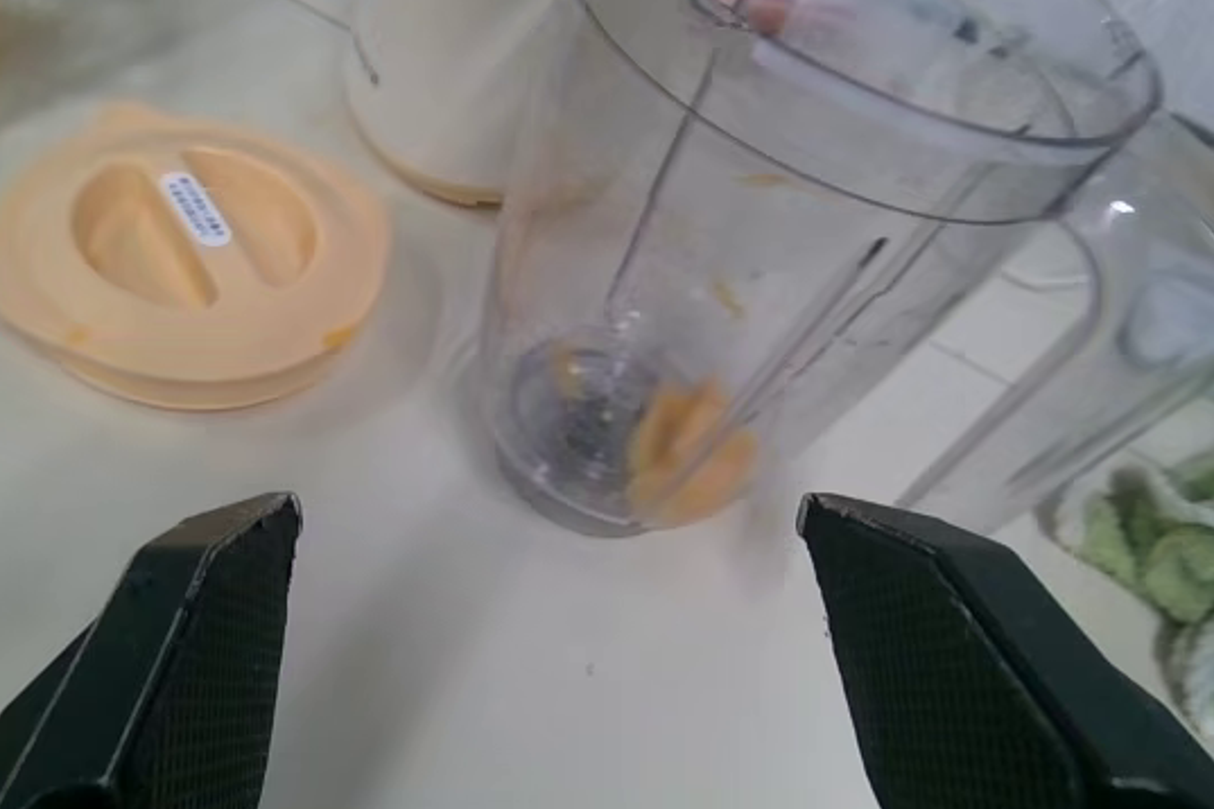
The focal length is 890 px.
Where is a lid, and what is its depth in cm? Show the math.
Position in the image: (195, 265)
Edges: (3, 197), (360, 327)
Span in pixels = sqrt((360 - 3)**2 + (327 - 197)**2) = 380 px
Actual span ~ 11.8 cm
Distance = focal length * actual span / span in pixels = 890 * 11.8 / 380 = 27.6 cm
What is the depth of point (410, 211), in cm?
35.7
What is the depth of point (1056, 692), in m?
0.061
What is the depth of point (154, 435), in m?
0.266
